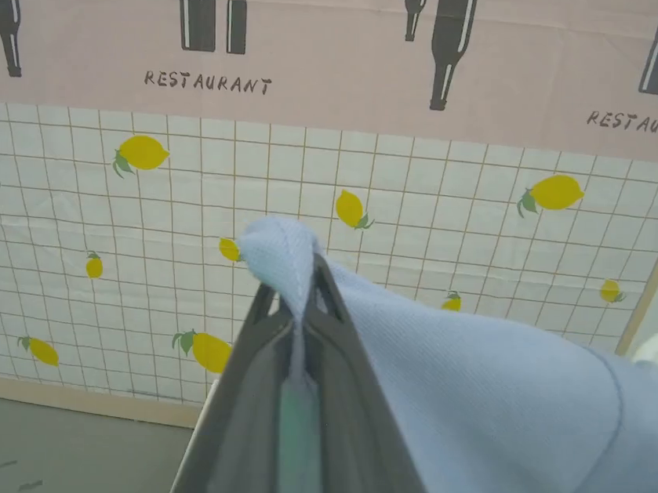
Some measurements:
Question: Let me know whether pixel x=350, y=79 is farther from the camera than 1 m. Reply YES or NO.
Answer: NO

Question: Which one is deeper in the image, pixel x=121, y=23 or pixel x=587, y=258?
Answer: Pixel x=587, y=258

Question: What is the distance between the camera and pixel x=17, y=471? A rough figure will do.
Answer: 0.62 m

